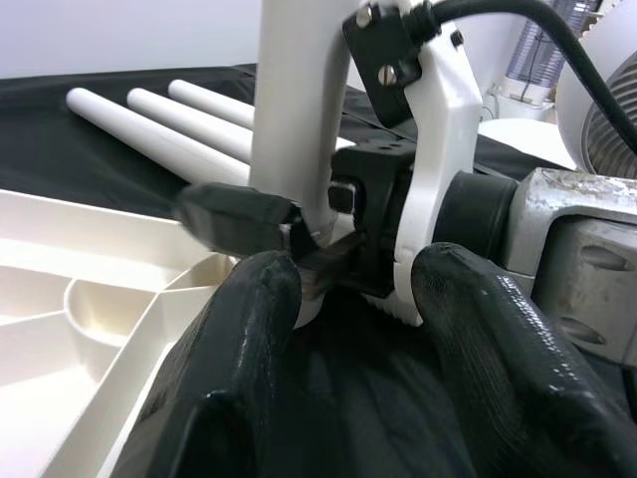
depth order the spot at <550, 254> vs the spot at <381, 145> - farther: the spot at <381, 145>
the spot at <92, 407> range from camera: 128 millimeters
camera depth of the spot at <132, 225>: 208 millimeters
the spot at <232, 222> distance from viewpoint: 135 millimeters
the spot at <157, 411> compared to the spot at <423, 457>, nearer: the spot at <157, 411>
the spot at <381, 145> / the spot at <550, 254> distance: 70 millimeters
